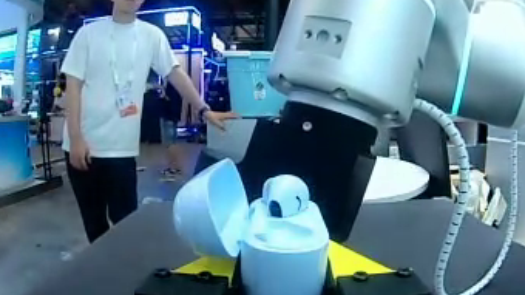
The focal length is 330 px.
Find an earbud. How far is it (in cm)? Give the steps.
Position in the image: (286, 193)
Endpoints: (264, 202), (306, 188)
Size in pixels = sqrt((306 - 264)^2 + (202 - 188)^2) = 44 px
Physical size ≈ 1.4 cm
Depth = focal length * physical size / size in pixels = 330 * 1.4 / 44 = 10.5 cm
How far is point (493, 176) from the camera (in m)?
1.83
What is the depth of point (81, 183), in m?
1.10
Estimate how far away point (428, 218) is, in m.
0.54
